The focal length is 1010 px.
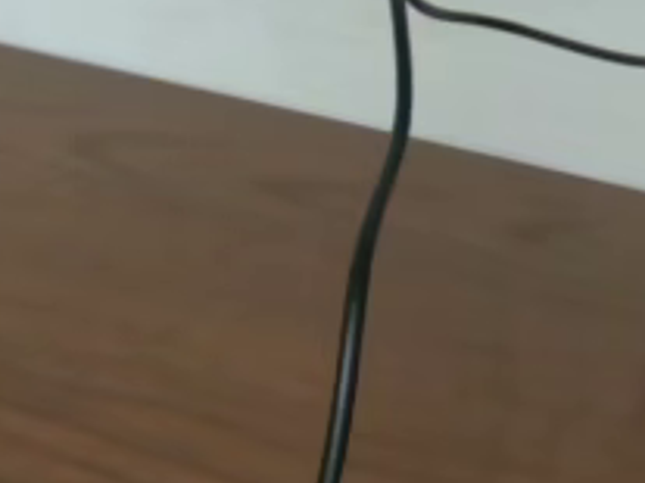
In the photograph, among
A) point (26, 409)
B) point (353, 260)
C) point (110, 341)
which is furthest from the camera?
point (353, 260)

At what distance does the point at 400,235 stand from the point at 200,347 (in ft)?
0.460

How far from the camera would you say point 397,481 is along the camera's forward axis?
13.88 inches

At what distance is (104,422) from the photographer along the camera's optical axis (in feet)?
1.202

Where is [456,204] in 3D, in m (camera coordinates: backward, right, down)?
(-0.546, 0.074, -0.020)

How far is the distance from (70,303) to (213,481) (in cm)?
12.0

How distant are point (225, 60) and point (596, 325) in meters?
0.296

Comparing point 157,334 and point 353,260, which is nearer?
point 157,334

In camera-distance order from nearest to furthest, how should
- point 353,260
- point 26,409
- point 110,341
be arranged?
point 26,409
point 110,341
point 353,260

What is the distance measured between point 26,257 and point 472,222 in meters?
0.220

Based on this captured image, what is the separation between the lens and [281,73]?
630 mm

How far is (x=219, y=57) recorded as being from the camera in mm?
634

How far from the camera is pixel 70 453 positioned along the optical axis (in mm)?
350

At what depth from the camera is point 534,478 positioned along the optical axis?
0.360m

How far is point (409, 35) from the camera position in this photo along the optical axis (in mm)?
599

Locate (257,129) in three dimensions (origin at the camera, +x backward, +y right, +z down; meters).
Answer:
(-0.603, -0.036, -0.065)

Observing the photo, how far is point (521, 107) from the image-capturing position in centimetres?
60.5

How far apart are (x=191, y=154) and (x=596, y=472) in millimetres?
294

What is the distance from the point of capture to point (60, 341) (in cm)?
40.5

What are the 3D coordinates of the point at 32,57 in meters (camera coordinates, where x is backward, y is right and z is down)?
(-0.661, -0.178, -0.114)

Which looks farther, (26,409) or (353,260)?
(353,260)

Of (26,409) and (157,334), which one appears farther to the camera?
(157,334)

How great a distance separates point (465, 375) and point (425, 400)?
26mm
